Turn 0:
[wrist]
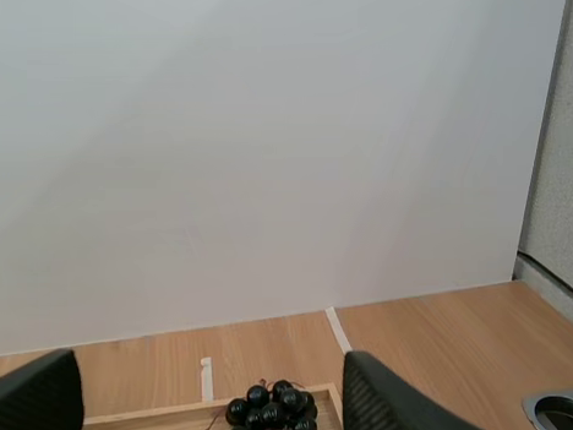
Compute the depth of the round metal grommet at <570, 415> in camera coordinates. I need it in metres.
0.448 m
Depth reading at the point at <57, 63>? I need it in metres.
0.441 m
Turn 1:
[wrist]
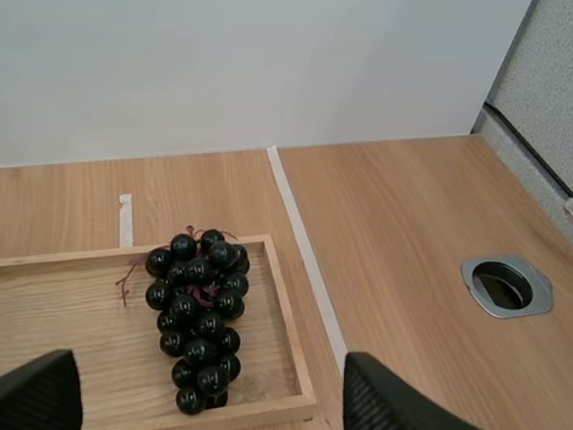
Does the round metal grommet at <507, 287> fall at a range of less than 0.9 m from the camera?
Yes
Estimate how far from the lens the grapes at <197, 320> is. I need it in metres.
0.322 m
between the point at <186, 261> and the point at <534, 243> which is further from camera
The point at <534, 243>
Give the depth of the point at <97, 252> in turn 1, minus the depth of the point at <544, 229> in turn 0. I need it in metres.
-0.210 m
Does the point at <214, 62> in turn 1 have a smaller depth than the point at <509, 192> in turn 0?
Yes
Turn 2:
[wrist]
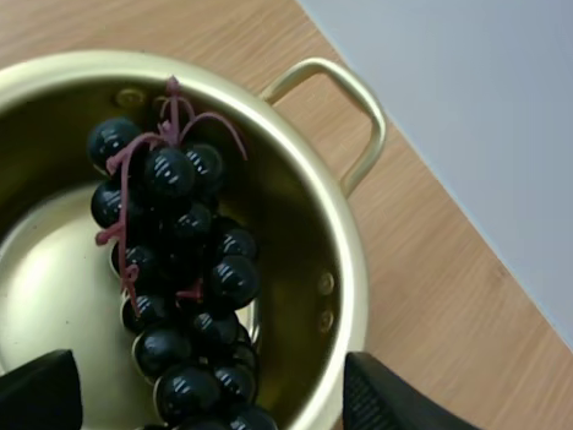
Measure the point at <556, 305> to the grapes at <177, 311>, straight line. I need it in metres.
0.262 m
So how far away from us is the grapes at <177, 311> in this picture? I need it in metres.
0.165 m
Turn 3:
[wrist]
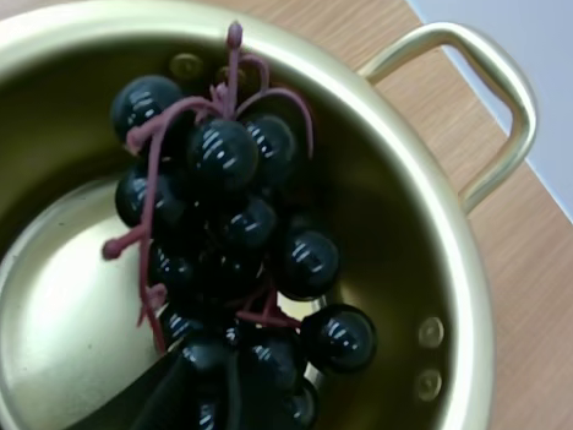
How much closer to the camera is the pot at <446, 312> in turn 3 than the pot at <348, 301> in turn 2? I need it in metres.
0.045 m
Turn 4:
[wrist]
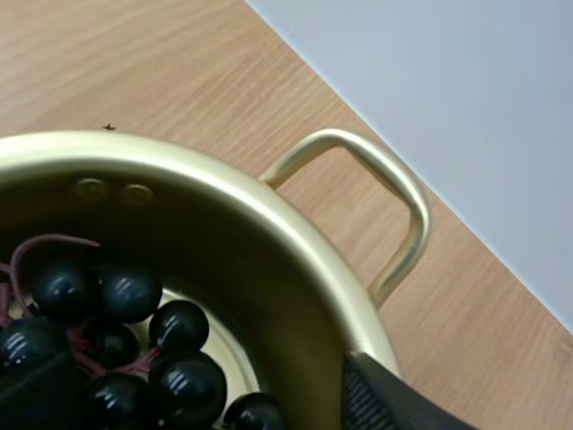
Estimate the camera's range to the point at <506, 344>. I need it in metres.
0.237 m
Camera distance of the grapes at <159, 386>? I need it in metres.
0.124 m
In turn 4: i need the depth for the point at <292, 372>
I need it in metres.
0.161 m
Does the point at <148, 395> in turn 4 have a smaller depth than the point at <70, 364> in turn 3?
Yes
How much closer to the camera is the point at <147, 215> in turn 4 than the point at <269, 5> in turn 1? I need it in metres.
0.284 m
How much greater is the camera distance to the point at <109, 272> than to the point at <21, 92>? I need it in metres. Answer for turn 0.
0.096 m
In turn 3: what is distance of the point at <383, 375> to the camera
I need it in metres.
0.144 m
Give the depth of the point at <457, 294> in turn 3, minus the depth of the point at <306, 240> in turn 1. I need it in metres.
-0.327 m
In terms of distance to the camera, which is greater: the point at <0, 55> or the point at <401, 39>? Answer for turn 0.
The point at <401, 39>
